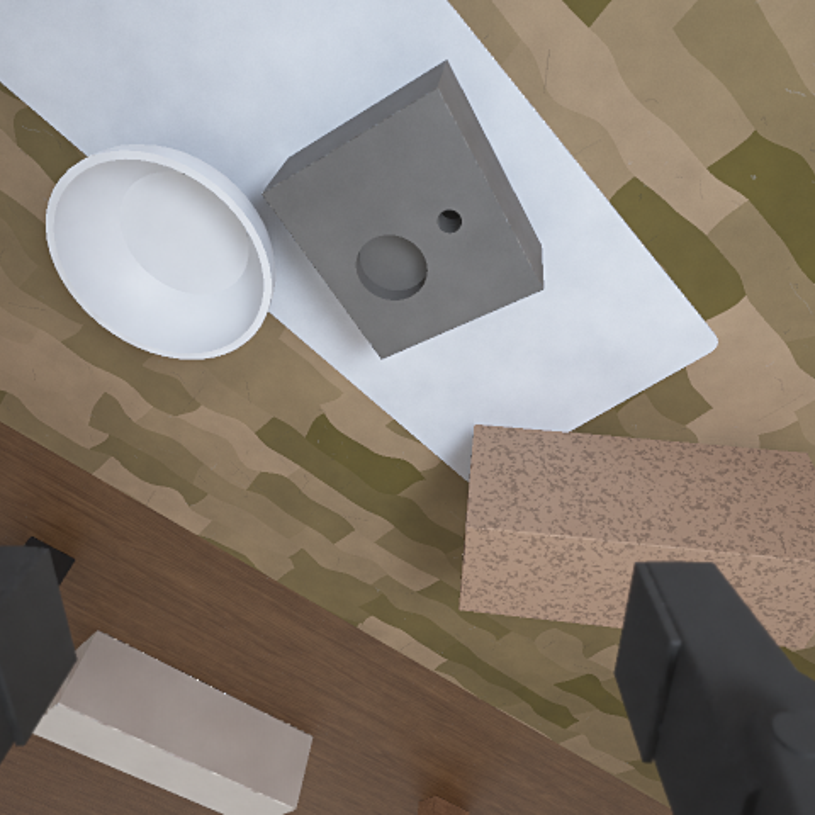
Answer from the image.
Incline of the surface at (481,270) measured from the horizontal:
0 degrees
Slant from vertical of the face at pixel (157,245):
90 degrees
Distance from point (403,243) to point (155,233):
6 inches
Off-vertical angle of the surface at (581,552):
90 degrees
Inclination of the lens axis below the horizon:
50 degrees
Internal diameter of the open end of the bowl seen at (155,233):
5 inches
